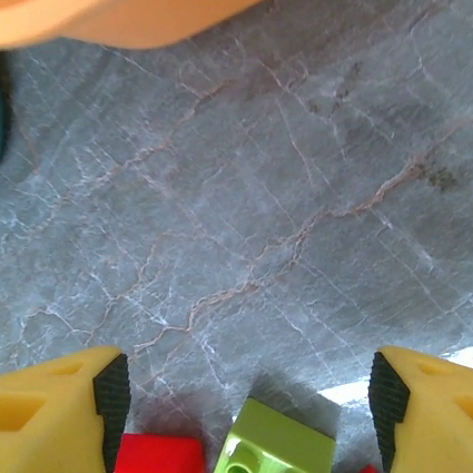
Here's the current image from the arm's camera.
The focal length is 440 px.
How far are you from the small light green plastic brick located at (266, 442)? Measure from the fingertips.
5.1 cm
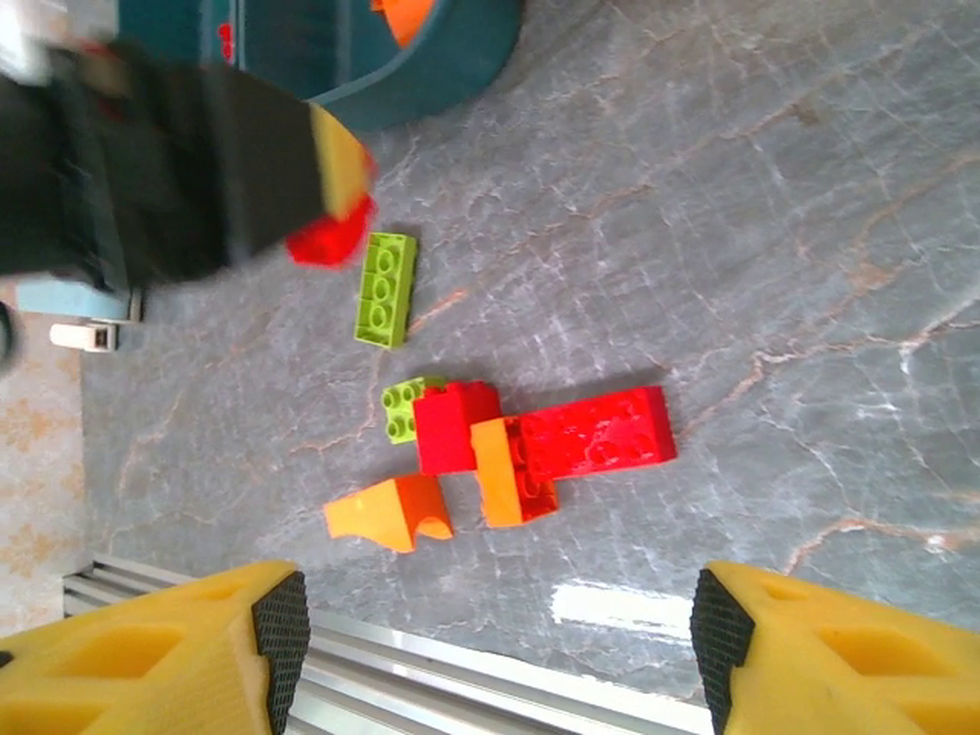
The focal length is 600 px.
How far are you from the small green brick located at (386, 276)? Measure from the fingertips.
27.6 cm
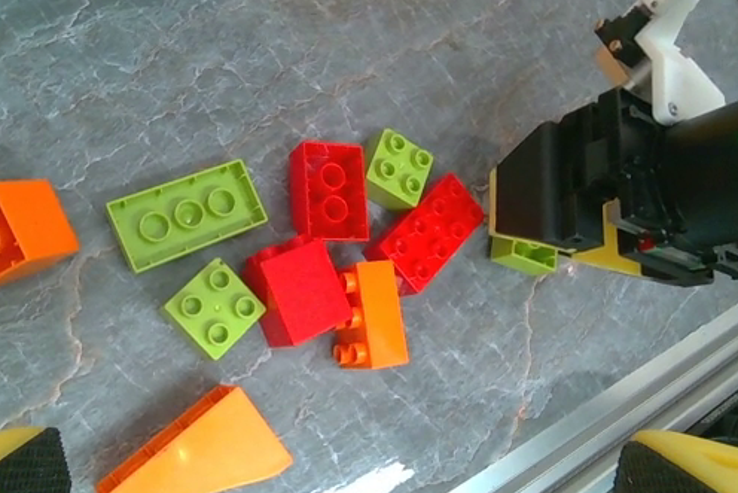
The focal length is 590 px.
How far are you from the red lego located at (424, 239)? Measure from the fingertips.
21.2 cm
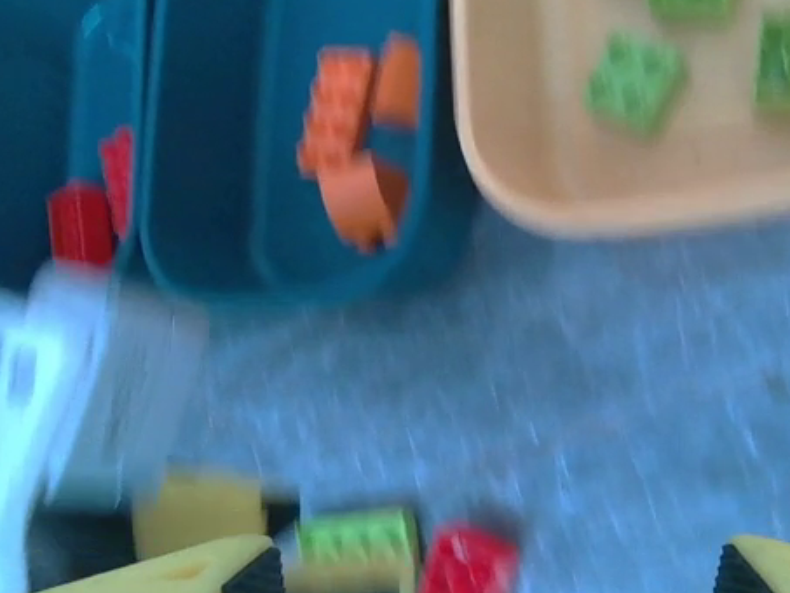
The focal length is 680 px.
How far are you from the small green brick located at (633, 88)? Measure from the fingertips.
21.7 cm
